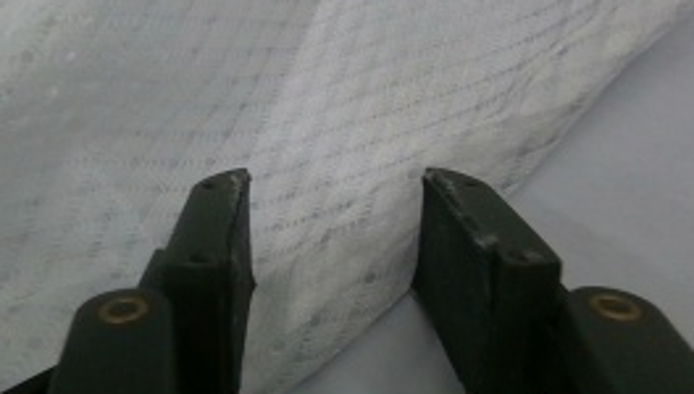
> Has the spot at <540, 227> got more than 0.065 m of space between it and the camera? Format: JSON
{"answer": true}
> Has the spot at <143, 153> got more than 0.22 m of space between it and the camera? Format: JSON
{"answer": false}
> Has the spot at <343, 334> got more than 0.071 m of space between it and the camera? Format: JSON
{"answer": true}
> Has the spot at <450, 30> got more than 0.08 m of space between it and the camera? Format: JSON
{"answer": true}
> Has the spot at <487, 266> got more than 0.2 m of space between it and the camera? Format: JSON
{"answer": false}
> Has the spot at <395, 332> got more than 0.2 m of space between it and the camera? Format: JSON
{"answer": false}
